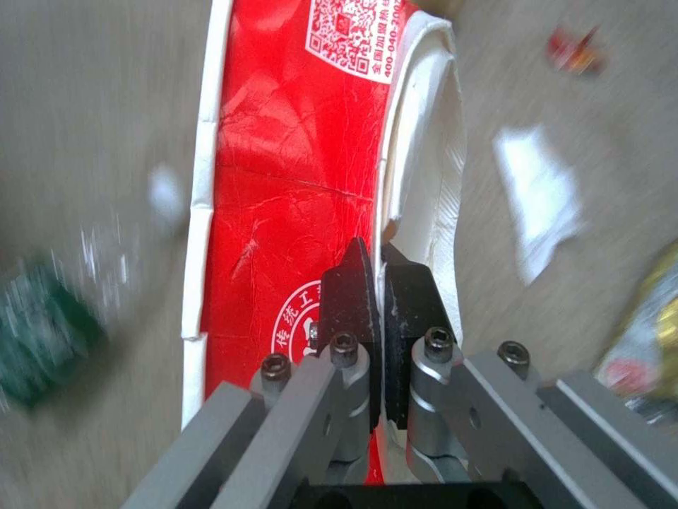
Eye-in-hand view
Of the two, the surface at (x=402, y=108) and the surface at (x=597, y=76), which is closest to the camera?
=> surface at (x=402, y=108)
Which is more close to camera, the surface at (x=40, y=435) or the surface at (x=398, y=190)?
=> surface at (x=398, y=190)
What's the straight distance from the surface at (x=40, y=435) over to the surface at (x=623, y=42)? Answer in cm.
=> 75.1
